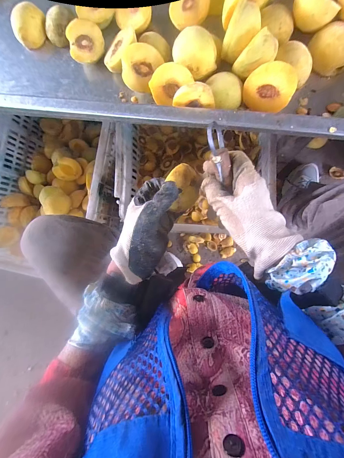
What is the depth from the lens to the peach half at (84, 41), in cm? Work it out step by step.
Edges: (84, 19), (84, 64)
Actual size across the view ≈ 8.1 cm
Size in pixels = 64 - 19 = 45 px
Focal length ≈ 220 px
Depth = focal length · actual size / size in pixels = 220 · 8.1 / 45 = 39.6 cm
